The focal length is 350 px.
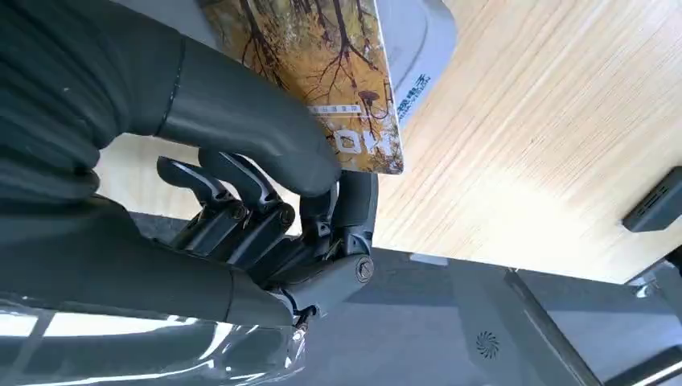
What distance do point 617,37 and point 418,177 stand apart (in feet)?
0.45

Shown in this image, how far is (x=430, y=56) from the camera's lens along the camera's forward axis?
0.459 feet

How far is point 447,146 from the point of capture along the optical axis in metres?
0.22

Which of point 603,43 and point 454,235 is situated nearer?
point 603,43

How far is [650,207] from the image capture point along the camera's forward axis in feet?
1.03

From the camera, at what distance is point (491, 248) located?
309 millimetres

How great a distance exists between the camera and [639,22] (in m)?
0.19

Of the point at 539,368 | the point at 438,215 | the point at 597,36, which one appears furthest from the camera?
the point at 539,368

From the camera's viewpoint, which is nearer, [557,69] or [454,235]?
[557,69]

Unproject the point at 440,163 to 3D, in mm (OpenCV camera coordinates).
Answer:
(64, -21, 224)

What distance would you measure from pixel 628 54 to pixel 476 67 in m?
0.10

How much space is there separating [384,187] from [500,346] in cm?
126.6

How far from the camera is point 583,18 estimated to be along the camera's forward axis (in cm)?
18.2

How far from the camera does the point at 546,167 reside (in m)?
0.26

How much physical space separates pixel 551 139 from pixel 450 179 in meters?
0.07

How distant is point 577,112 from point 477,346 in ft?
4.27

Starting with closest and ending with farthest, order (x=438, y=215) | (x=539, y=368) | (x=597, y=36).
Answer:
1. (x=597, y=36)
2. (x=438, y=215)
3. (x=539, y=368)

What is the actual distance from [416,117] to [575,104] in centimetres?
11.2

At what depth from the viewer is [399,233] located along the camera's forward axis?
260mm

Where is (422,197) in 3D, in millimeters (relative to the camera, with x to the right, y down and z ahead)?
(56, 1, 242)

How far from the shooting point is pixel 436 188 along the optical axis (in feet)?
0.79

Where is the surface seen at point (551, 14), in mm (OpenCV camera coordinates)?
(107, -92, 176)

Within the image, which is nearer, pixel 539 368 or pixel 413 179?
pixel 413 179
